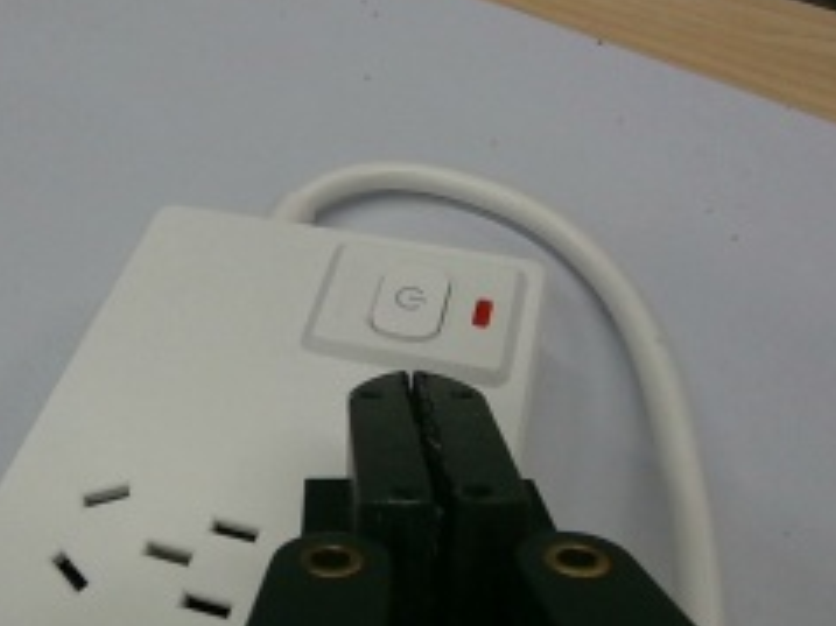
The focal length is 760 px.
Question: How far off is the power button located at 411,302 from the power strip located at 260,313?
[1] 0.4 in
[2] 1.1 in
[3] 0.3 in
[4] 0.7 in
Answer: [2]

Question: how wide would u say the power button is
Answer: 0.5 in

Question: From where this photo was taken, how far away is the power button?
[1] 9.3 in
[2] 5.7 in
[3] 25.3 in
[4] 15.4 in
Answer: [2]

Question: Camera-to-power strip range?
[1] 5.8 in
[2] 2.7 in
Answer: [1]

